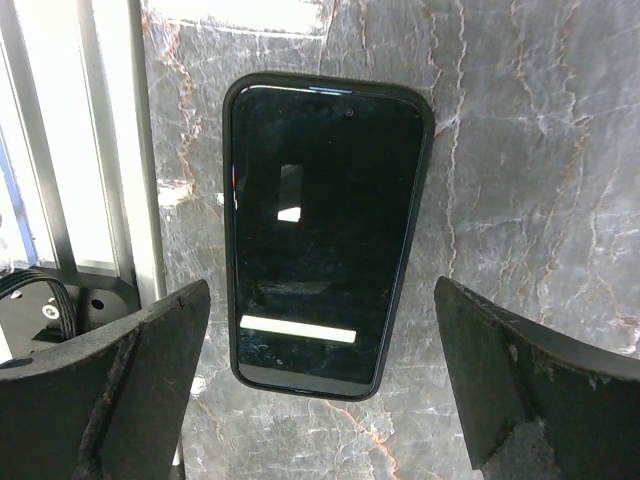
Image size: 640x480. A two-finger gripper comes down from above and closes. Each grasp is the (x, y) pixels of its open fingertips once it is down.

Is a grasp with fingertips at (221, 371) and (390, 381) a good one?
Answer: No

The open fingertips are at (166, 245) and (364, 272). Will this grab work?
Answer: No

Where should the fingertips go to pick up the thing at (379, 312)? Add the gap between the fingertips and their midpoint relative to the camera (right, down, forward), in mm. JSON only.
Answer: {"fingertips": [[215, 251], [416, 275]], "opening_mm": 90, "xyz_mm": [-5, 10, 174]}

